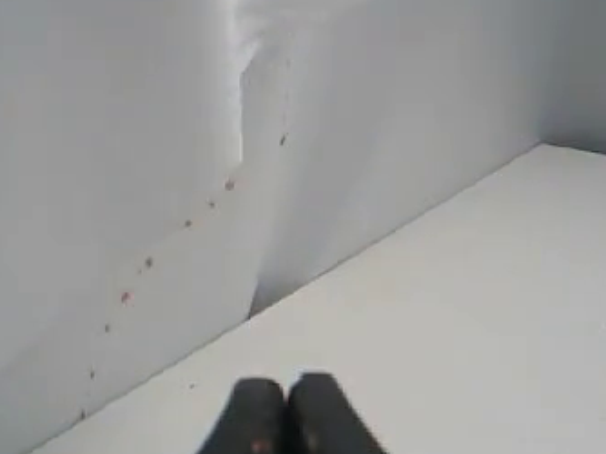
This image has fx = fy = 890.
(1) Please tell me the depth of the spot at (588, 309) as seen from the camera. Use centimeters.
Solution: Roughly 70.2 cm.
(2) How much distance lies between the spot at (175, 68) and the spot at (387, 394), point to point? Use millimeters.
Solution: I get 270 mm.
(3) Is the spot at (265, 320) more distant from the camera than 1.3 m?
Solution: no
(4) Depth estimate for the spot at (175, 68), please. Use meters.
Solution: It's roughly 0.578 m from the lens.
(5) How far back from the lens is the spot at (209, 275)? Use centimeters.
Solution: Around 67.6 cm.
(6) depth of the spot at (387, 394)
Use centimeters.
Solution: Roughly 63.3 cm from the viewpoint.
